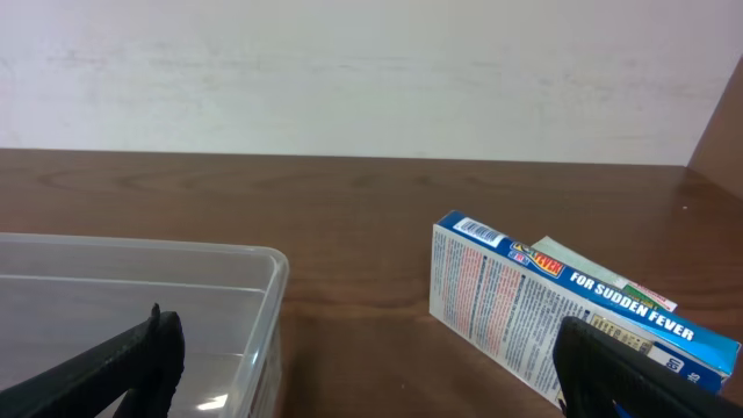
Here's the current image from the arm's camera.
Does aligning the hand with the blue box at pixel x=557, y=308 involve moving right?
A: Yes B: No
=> A
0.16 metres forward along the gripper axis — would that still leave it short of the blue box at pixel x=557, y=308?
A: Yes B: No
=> B
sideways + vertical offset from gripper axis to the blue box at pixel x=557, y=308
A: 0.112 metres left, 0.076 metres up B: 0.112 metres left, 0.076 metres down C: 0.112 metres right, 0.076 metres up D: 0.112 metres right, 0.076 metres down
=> D
